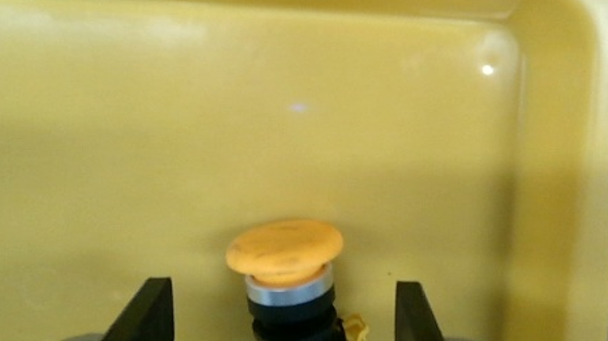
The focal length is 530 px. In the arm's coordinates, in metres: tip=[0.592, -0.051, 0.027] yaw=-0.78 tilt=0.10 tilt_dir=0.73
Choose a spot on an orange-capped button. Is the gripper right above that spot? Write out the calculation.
Orange-capped button: at (289, 310)
Going straight down, the gripper lands at: (287, 303)
Offset right in the image: about 0.001 m
Offset up in the image: about -0.002 m
Image right, in the arm's axes = (cos(yaw), sin(yaw)) = (cos(-0.78), sin(-0.78)) = (0.711, -0.703)
Image up, in the arm's axes = (-sin(yaw), cos(yaw)) = (0.703, 0.711)
Move = offset right * image right + offset up * image up = 0.001 * (0.711, -0.703) + (-0.002) * (0.703, 0.711) = (-0.001, -0.002) m
Goal = tip + move = (0.592, -0.051) + (-0.001, -0.002) = (0.591, -0.053) m
Distance to move = sqrt((-0.001)^2 + (-0.002)^2) = 0.002 m
Lined up (within 0.02 m)? 0.002 < 0.02, so yes
